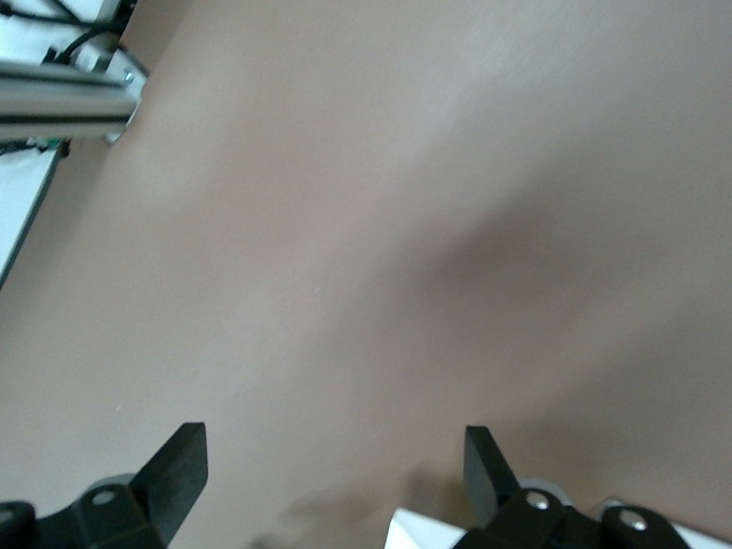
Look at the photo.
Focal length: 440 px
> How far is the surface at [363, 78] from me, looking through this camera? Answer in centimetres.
34.1 centimetres, roughly.
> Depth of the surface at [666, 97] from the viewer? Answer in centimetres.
About 29.6 centimetres from the camera.
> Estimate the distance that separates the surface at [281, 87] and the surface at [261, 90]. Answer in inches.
Looks like 0.7 inches.
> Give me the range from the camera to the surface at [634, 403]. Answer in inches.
It's about 14.6 inches away.
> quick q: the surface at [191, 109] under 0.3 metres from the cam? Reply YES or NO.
NO.
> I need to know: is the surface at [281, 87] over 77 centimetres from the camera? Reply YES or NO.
NO.
